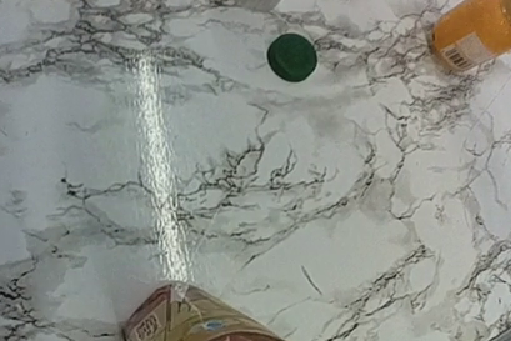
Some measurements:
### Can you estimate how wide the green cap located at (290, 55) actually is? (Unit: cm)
3.8 centimetres

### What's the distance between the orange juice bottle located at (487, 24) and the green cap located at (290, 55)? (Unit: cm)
19.3 centimetres

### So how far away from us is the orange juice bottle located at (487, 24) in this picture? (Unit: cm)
31.7 centimetres

